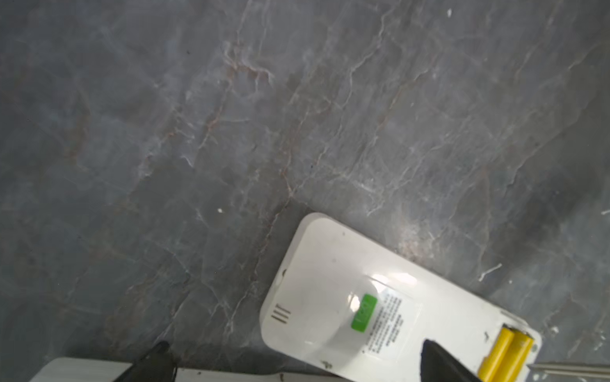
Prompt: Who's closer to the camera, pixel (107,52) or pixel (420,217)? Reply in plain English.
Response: I'd say pixel (107,52).

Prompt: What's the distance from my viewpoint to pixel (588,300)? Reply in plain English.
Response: Looks like 6.1 in.

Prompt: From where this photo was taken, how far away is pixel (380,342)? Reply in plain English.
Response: Pixel (380,342) sits about 4.5 in away.

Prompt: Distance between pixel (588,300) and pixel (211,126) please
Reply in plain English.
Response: It comes to 8.9 in.

